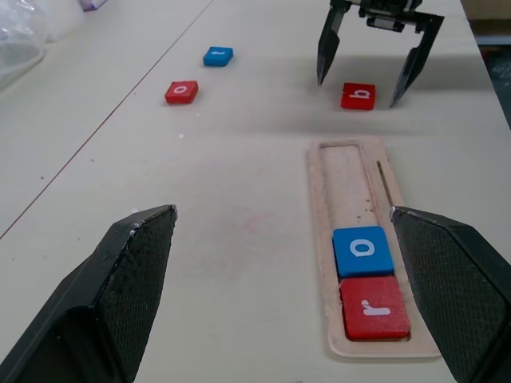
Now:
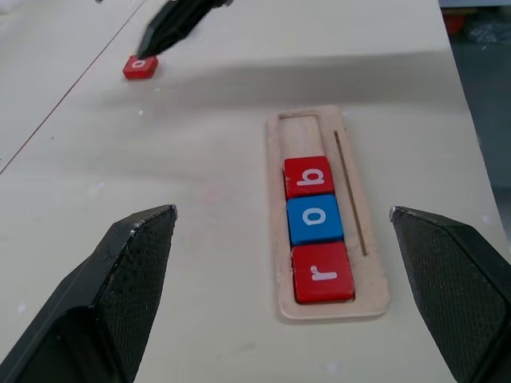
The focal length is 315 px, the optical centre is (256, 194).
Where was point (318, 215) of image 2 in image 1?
[366, 247]
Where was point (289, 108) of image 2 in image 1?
[329, 138]
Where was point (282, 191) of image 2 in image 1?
[326, 220]
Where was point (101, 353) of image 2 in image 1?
on the gripper
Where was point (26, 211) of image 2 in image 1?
[68, 229]
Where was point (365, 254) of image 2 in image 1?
hidden
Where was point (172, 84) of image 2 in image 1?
[212, 110]
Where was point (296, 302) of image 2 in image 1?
[347, 338]
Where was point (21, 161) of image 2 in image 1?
[64, 179]
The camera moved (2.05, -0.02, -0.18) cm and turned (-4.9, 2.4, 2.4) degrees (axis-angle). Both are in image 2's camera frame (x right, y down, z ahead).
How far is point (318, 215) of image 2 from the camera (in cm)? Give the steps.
In image 1: (366, 247)
Lens distortion: small
Without the rotation = (366, 247) rotated by (4.9, -2.4, -2.4) degrees = (352, 215)
Shift in x = 352 - 318 = 34 px
Pixels from centre = 352 - 256 = 96 px
Depth = (focal length * move right - pixels from centre * move ahead) / shift = (315 * 2.05 - 96 * (-0.18)) / 34 = (645.75 - (-17.28)) / 34 = 663.03 / 34 = 19.5 cm
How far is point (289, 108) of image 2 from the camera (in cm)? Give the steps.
In image 1: (329, 138)
Lens distortion: small
Without the rotation = (329, 138) rotated by (4.9, -2.4, -2.4) degrees = (314, 108)
Shift in x = 314 - 289 = 25 px
Pixels from centre = 314 - 256 = 58 px
Depth = (focal length * move right - pixels from centre * move ahead) / shift = (315 * 2.05 - 58 * (-0.18)) / 25 = (645.75 - (-10.44)) / 25 = 656.19 / 25 = 26.2 cm
